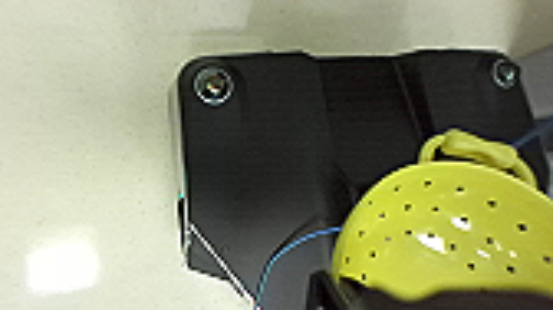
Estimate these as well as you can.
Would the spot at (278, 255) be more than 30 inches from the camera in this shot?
nope
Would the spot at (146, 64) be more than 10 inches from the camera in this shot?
yep
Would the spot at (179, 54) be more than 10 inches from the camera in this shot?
yep
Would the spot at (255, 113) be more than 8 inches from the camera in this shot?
yep
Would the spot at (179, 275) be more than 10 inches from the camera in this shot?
yep
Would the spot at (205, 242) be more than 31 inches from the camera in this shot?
nope
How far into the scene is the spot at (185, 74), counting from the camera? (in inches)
17.3
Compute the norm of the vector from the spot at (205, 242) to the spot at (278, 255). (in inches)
4.0
